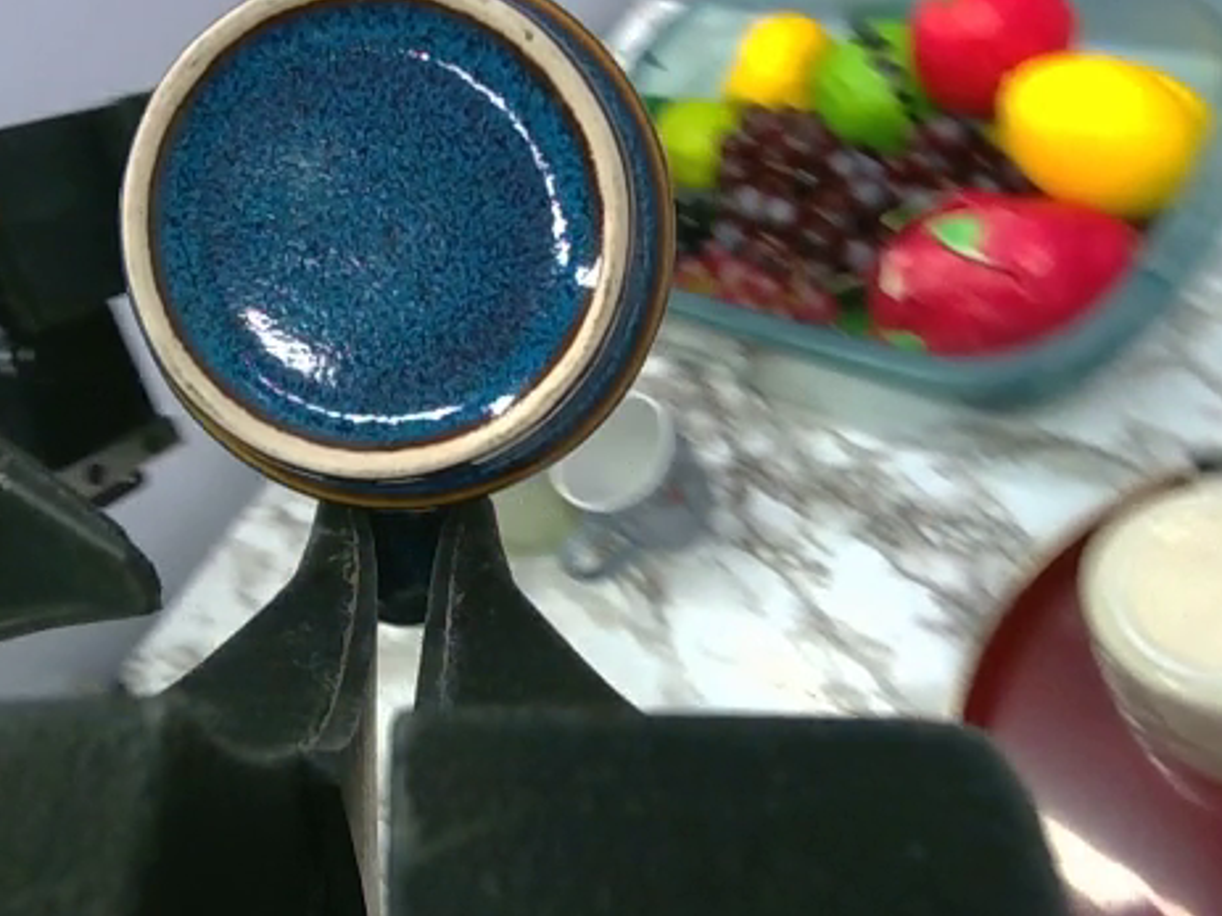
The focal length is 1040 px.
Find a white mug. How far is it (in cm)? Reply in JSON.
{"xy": [634, 484], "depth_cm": 52.6}
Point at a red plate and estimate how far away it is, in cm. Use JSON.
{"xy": [1170, 853], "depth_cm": 39.1}
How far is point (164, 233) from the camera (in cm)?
11.5
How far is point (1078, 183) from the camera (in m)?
0.472
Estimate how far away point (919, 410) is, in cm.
54.7
